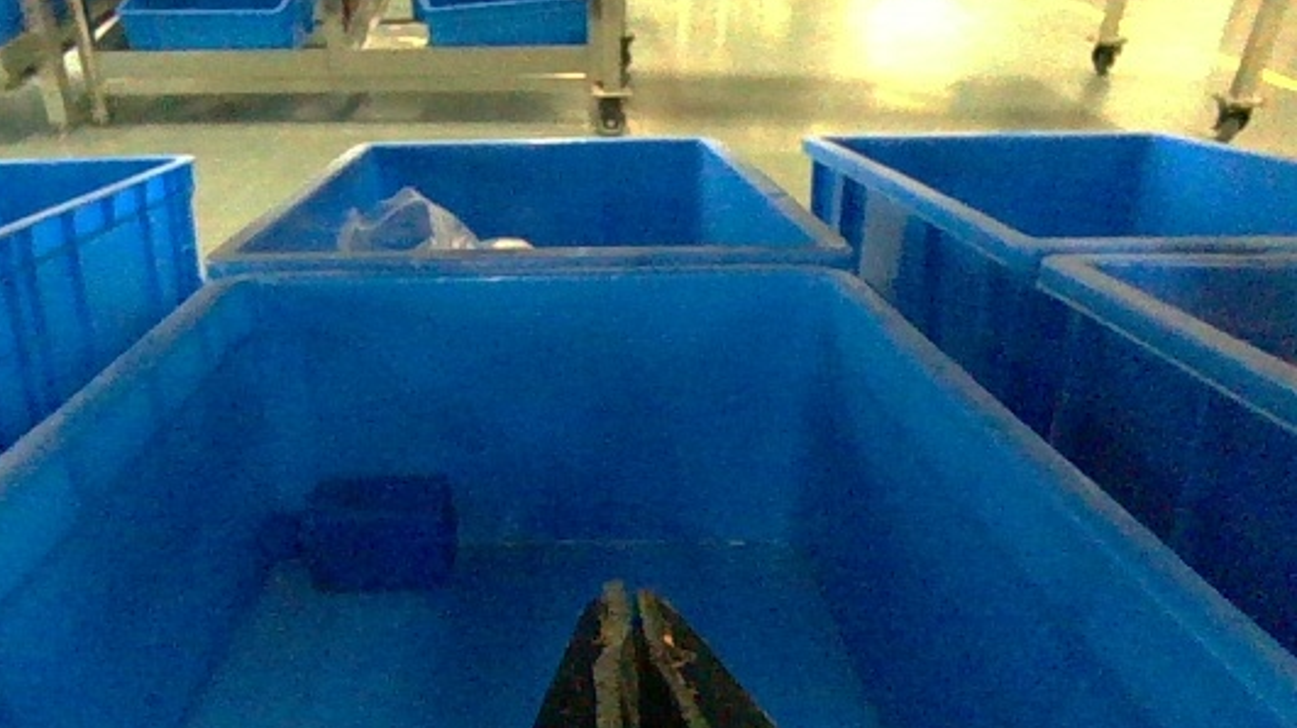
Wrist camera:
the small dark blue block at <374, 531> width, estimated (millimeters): 76
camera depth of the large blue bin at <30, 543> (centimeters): 29.2
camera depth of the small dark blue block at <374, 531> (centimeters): 49.5
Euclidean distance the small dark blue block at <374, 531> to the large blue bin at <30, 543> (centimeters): 21.6
